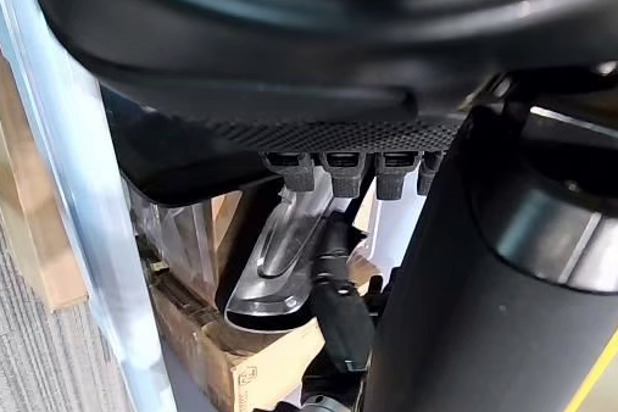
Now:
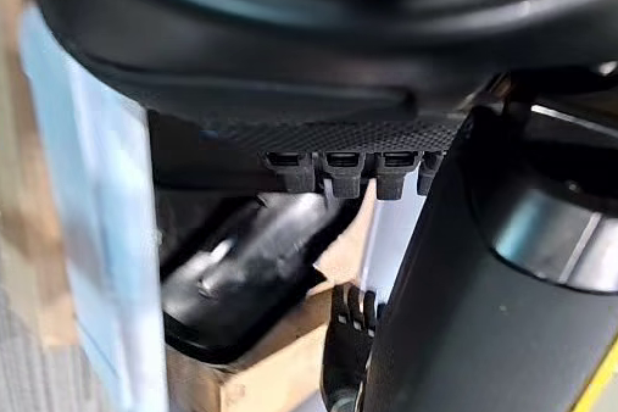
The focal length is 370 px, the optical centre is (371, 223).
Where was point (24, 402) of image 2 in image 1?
[45, 365]
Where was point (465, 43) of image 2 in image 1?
on the gripper
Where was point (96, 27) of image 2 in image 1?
on the gripper
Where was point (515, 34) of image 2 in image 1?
on the gripper
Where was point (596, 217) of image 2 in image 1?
on the gripper
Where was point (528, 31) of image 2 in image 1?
on the gripper
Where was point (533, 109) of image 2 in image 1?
on the gripper
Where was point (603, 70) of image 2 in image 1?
on the gripper
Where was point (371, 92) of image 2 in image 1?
on the gripper
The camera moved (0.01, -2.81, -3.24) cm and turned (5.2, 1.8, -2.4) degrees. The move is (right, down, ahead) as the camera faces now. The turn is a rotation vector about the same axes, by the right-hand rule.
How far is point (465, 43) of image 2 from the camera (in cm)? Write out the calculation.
Same point in image 1: it moves with the camera, so can't triangulate
Depth ≈ 4.4 cm
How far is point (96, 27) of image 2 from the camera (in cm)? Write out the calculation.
Same point in image 1: it moves with the camera, so can't triangulate
Depth ≈ 4.5 cm
